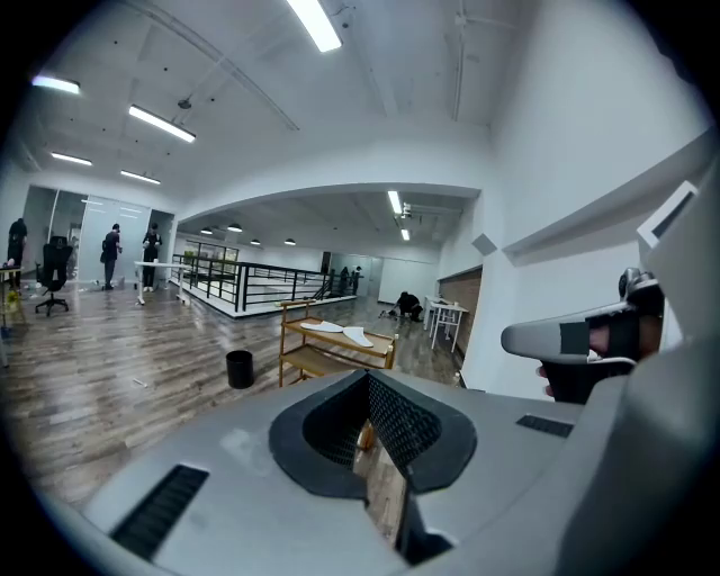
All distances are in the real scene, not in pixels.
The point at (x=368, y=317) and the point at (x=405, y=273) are 245 centimeters apart.
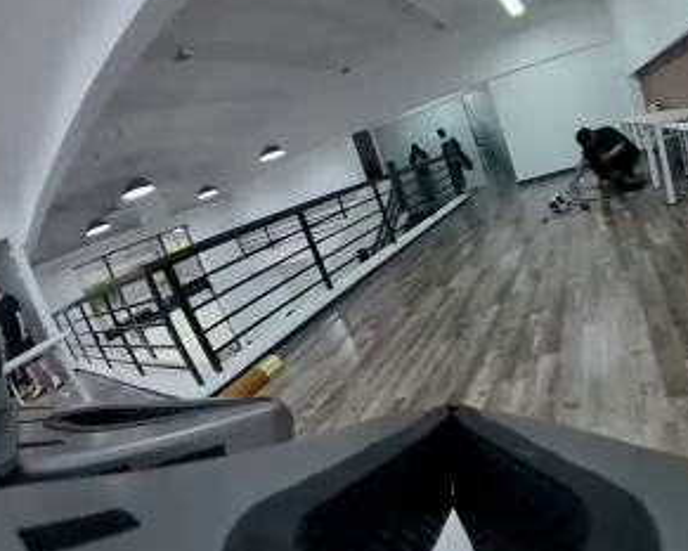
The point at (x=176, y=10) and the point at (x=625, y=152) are 412 centimeters apart.
